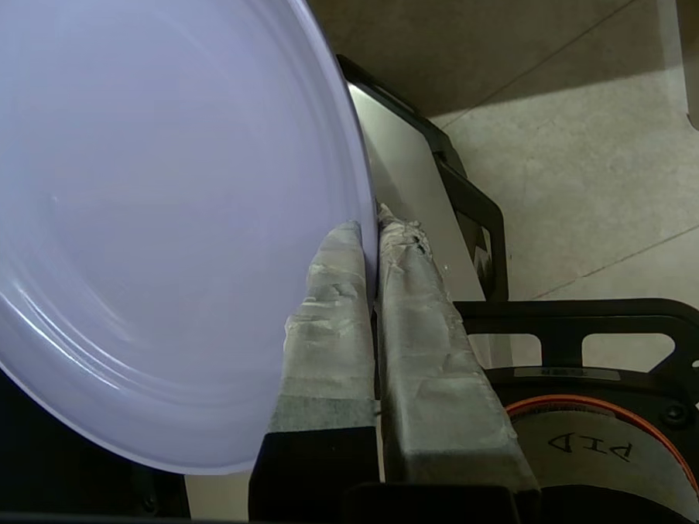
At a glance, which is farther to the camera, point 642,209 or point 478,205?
point 642,209

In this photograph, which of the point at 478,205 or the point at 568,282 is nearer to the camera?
the point at 478,205

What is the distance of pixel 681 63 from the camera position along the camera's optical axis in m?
0.69

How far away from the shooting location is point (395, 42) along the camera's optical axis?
30.60 inches

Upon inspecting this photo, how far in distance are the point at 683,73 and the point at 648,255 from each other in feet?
0.90

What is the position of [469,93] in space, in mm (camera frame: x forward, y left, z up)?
(780, -183, 259)

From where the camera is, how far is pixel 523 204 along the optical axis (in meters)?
0.83

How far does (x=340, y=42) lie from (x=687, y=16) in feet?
1.50

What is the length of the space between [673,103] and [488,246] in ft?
1.13

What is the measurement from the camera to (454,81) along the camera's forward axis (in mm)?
779

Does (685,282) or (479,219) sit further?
(685,282)

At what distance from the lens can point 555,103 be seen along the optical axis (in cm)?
75.3

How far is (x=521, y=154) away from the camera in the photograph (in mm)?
798

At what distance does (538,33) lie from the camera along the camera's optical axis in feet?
2.36

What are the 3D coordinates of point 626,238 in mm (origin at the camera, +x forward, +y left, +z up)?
(808, -435, 37)

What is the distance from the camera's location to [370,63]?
799 mm

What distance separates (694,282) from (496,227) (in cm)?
40.4
